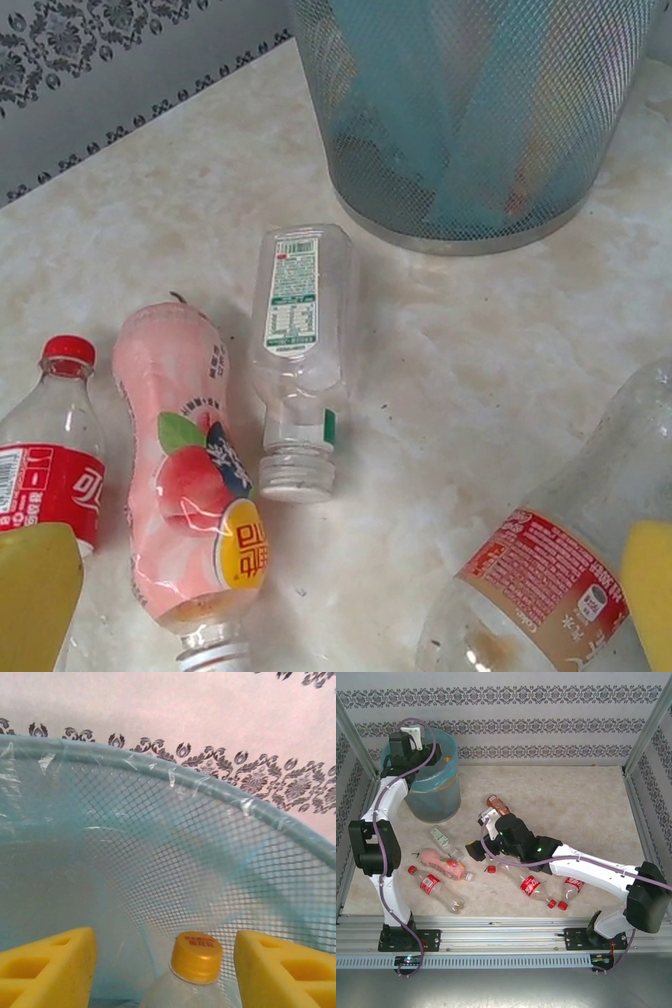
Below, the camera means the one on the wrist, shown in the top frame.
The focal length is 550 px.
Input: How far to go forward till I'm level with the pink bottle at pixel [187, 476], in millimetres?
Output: 138 millimetres
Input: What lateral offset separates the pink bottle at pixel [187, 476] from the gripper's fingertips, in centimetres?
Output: left by 7.6 centimetres
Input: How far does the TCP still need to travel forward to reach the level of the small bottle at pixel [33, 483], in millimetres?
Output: 149 millimetres
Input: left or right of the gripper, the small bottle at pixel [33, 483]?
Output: left
